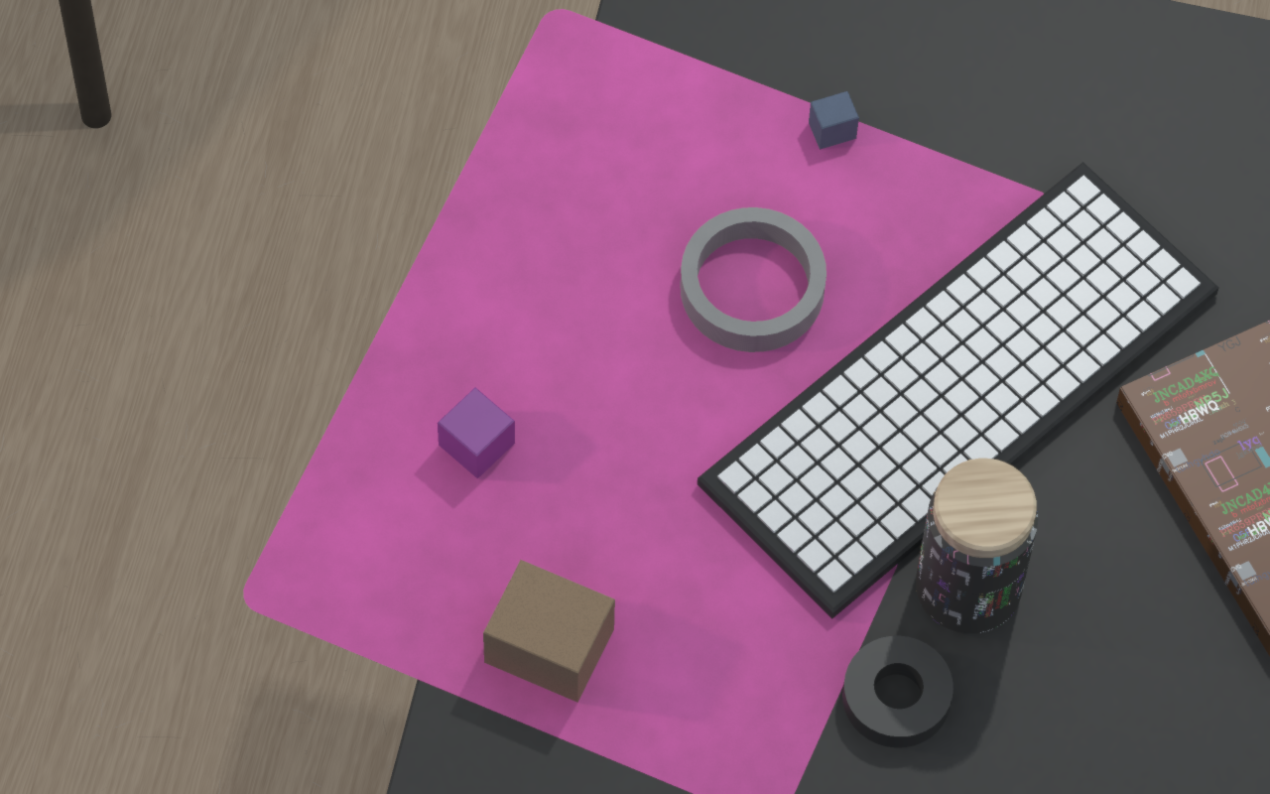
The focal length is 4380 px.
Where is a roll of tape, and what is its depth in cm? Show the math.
Pixel: (909, 665)
Opposite edges: (842, 691), (952, 691)
Apparent size = 952 - 842 = 110 px
Actual size ≈ 7.1 cm
Distance from the camera = focal length · actual size / apparent size = 4380 · 7.1 / 110 = 282.7 cm
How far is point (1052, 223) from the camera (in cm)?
296.6
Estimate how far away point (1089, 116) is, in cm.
302.4
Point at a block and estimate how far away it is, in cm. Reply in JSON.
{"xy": [833, 120], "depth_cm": 298.4}
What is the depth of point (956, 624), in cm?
283.4
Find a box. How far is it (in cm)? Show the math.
Pixel: (549, 630)
Opposite edges: (496, 608), (602, 653)
Apparent size = √((602 - 496)² + (653 - 608)²) = 115 px
Actual size ≈ 7.4 cm
Distance from the camera = focal length · actual size / apparent size = 4380 · 7.4 / 115 = 281.8 cm
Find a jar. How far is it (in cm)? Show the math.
Pixel: (976, 546)
Opposite edges: (923, 535), (1029, 556)
Apparent size = √((1029 - 923)² + (556 - 535)²) = 108 px
Actual size ≈ 6.8 cm
Distance from the camera = focal length · actual size / apparent size = 4380 · 6.8 / 108 = 275.8 cm
